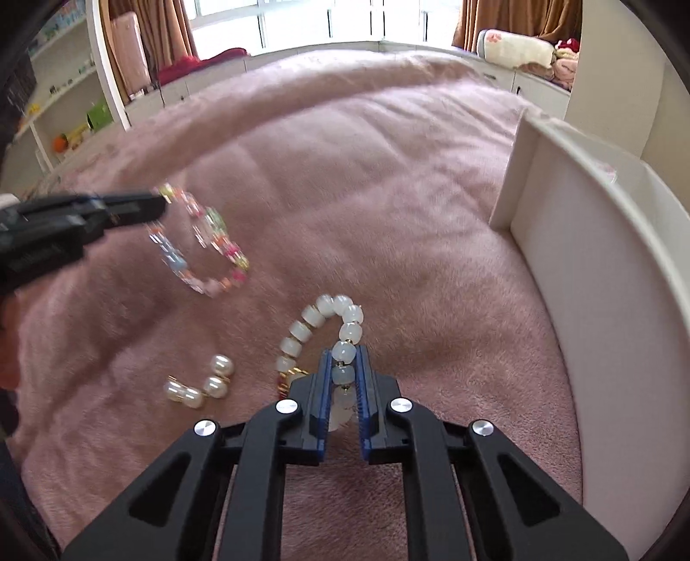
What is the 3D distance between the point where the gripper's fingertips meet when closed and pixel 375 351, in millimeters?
15

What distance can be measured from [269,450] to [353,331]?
0.072m

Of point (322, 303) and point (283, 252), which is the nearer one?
point (322, 303)

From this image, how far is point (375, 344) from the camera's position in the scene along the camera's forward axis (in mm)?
136

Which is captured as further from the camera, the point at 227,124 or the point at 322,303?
the point at 227,124

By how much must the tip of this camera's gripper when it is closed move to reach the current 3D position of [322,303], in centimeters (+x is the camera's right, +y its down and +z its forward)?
(-1.3, -2.8, 1.5)

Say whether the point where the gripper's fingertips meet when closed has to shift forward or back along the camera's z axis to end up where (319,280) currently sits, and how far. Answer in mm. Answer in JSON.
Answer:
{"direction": "forward", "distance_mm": 24}

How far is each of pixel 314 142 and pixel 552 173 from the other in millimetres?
203

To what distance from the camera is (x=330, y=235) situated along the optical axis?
16.9 cm

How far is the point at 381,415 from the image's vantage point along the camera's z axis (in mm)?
75

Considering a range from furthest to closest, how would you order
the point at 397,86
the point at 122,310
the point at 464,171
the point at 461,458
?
the point at 397,86, the point at 464,171, the point at 122,310, the point at 461,458

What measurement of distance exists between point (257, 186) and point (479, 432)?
0.695 feet

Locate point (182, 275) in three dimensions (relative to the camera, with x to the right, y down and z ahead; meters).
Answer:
(-0.112, -0.007, 0.159)

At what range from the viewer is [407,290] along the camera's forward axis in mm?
147

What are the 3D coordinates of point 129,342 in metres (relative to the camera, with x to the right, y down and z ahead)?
(-0.151, 0.039, 0.137)

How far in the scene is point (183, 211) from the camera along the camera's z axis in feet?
0.608

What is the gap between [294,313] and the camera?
0.478 feet

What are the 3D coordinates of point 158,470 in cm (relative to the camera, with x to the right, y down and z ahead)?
(-4.7, 4.6, 4.2)

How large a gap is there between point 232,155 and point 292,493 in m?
0.278

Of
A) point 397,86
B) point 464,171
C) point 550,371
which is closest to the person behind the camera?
point 550,371

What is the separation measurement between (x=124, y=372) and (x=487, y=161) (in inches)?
14.48

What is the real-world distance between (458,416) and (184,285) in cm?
18.4

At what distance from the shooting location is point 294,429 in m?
0.070

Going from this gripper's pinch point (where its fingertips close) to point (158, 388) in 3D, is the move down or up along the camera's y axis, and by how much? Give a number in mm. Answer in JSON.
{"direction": "down", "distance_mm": 25}

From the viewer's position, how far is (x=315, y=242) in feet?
0.548

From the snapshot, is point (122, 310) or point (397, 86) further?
point (397, 86)

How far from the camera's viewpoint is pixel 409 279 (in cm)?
15.1
